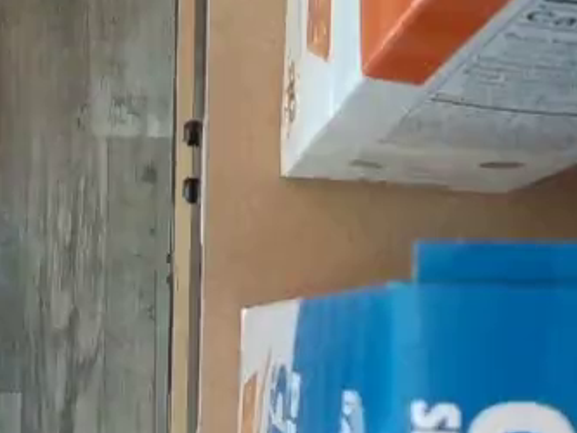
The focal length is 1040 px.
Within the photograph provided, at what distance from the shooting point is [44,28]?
103.0 cm

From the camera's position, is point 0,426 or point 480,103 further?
point 0,426

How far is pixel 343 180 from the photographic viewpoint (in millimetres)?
319

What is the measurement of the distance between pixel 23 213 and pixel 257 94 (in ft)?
2.401

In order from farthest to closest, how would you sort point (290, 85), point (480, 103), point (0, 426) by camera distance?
point (0, 426), point (290, 85), point (480, 103)

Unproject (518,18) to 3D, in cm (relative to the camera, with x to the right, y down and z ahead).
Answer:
(3.3, -2.9, 14.9)

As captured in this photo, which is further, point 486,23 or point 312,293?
point 312,293

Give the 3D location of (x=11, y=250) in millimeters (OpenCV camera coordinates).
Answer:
(-263, 32, 1005)

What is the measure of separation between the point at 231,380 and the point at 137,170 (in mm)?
738

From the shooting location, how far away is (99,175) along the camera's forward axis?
1.023 metres

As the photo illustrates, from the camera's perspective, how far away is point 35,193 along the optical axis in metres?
1.013

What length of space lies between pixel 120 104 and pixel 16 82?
0.328ft

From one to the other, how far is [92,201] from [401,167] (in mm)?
773

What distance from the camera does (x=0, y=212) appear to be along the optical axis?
1007 mm

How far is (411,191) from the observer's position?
32.0 cm

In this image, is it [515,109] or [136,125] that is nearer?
[515,109]

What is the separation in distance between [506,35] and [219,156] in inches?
6.63

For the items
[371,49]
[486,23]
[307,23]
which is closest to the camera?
[486,23]

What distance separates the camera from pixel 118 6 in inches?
41.04

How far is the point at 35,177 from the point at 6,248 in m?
0.073

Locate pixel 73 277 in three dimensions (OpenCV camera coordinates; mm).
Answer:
(-205, 59, 1010)

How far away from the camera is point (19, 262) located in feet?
3.295

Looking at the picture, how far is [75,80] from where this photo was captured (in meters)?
1.029
